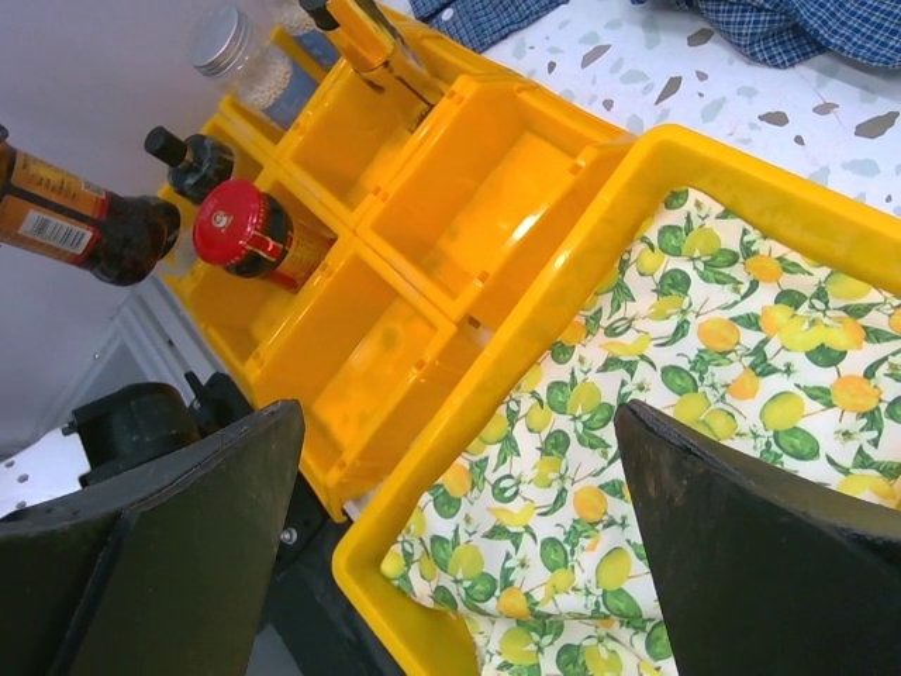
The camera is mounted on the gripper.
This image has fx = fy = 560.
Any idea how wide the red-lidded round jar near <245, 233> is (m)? 0.06 m
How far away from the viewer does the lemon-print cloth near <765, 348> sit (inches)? 13 in
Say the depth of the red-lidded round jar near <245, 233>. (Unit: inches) 15 in
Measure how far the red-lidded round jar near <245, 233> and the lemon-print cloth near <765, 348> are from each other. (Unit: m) 0.34 m
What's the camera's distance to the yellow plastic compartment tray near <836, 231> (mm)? 304 mm
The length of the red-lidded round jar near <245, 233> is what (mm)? 91 mm
